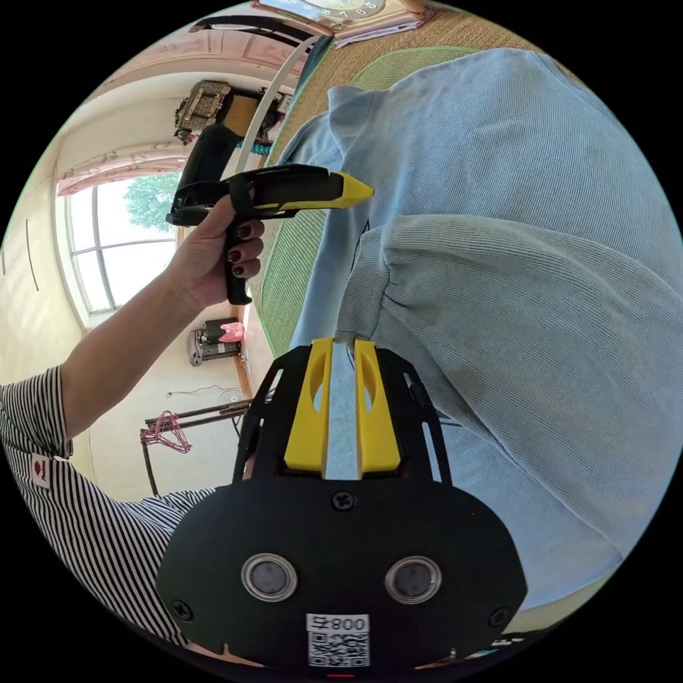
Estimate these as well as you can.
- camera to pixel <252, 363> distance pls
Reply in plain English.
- From the lens, pixel <252, 363> is about 318.0 centimetres away.
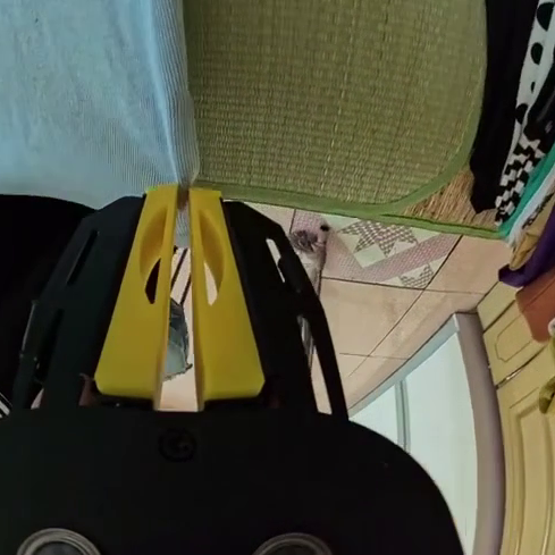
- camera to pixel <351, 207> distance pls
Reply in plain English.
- From the lens, pixel <351, 207> is about 30.6 centimetres away.
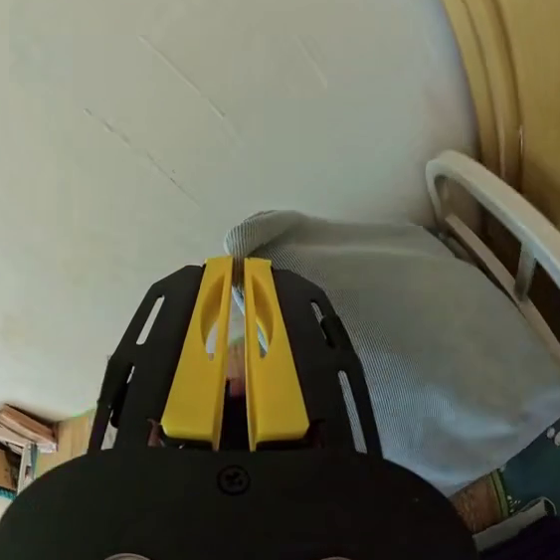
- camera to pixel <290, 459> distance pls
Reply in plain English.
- From the lens, pixel <290, 459> is about 5.1 centimetres away.
